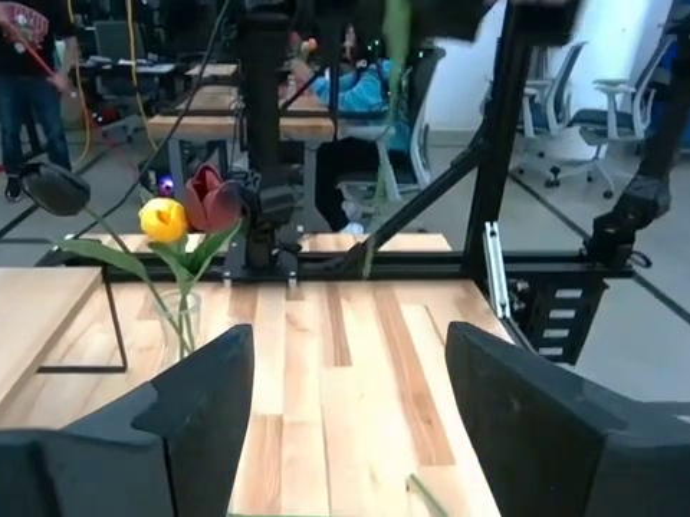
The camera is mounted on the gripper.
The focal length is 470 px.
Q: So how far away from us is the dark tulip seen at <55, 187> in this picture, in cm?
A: That's 31.9 cm.
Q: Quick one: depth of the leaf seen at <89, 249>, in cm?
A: It's 36.5 cm away.
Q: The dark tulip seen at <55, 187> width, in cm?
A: Probably around 3.0 cm.
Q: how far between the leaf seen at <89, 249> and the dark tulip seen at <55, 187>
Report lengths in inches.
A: approx 2.4 in
